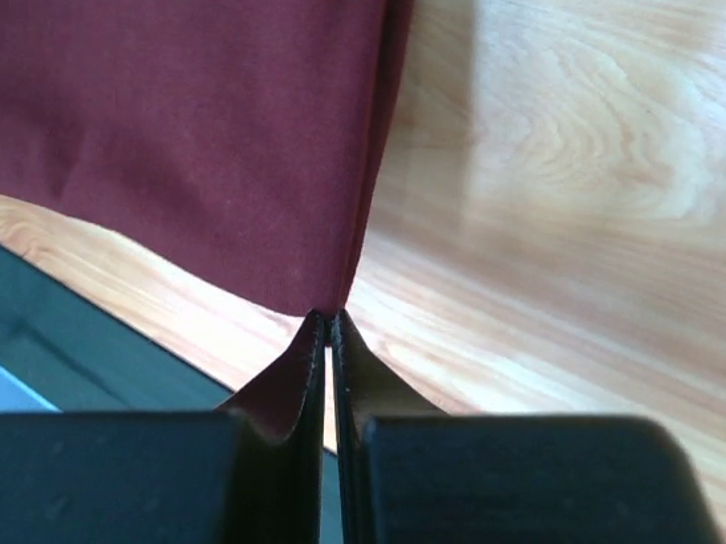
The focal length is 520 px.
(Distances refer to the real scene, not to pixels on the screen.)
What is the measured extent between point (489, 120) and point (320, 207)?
0.180 feet

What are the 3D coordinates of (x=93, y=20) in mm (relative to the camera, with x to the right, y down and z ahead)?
(-102, -96, 185)

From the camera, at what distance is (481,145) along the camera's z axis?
0.153m

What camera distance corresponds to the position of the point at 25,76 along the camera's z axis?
0.208 meters

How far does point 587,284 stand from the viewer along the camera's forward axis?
0.515ft

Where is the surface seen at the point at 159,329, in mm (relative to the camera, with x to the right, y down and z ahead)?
(-108, 31, 269)

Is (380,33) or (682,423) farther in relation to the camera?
(682,423)

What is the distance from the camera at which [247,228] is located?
0.172 metres

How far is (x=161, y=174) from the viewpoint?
18.7 centimetres

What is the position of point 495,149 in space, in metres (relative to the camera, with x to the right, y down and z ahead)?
(0.039, -0.036, 0.151)

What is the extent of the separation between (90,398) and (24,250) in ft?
0.348

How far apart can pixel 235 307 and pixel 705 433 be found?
0.591 ft

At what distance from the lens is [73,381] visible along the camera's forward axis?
1.097ft

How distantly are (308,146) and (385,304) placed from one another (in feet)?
0.229

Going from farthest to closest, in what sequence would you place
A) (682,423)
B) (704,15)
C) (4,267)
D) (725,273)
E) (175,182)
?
(4,267), (175,182), (682,423), (725,273), (704,15)

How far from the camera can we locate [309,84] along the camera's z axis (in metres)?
0.148

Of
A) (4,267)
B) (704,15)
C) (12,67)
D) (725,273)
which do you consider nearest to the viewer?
(704,15)

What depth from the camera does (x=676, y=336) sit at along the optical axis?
0.499 ft

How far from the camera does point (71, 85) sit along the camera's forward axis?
198 mm

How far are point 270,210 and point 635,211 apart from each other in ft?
0.348

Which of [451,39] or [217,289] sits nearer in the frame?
[451,39]

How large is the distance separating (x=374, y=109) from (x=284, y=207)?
0.041 meters

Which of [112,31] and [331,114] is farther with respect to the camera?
[112,31]
